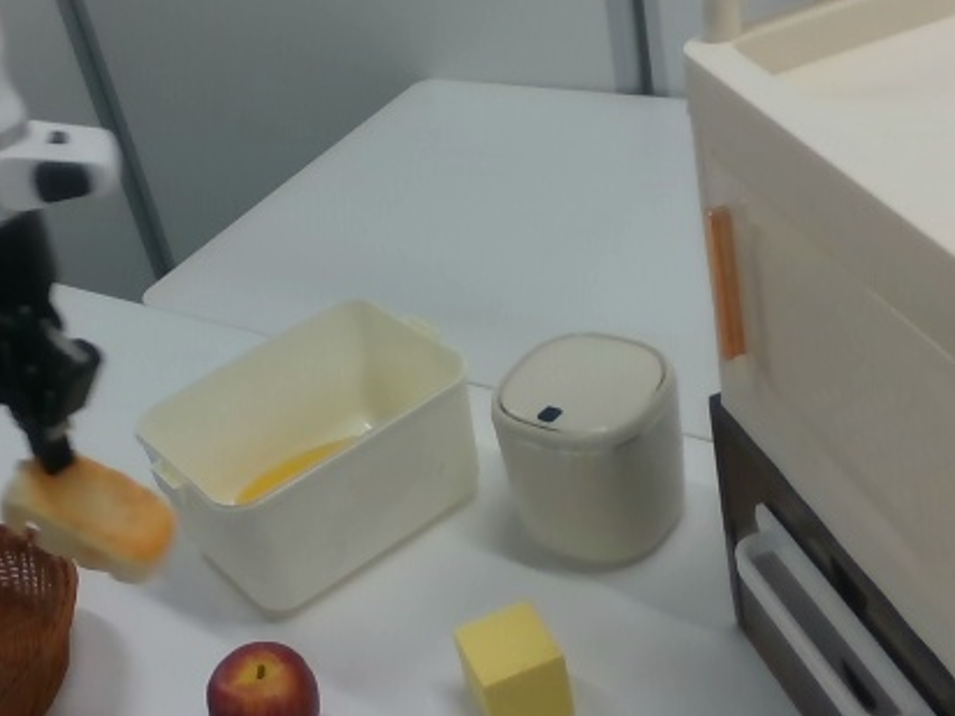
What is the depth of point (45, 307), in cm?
84.1
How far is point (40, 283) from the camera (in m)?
0.836
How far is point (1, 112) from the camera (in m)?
0.788
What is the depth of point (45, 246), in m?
0.839
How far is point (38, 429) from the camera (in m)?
0.890
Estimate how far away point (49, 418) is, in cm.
86.7
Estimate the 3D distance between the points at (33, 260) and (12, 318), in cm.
4.0
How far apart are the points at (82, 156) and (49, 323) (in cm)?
11.0
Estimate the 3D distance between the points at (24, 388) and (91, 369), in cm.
4.6
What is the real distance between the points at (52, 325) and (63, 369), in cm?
3.1
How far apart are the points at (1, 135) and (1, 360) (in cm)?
15.6
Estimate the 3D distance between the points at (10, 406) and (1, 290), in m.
0.102
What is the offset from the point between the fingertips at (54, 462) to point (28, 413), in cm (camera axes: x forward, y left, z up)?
-3.4, 0.8, 3.3
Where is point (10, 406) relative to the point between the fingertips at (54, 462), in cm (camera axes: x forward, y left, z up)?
-2.4, 2.3, 3.7
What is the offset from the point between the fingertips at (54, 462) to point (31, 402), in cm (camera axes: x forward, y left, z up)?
-4.2, 0.5, 4.1
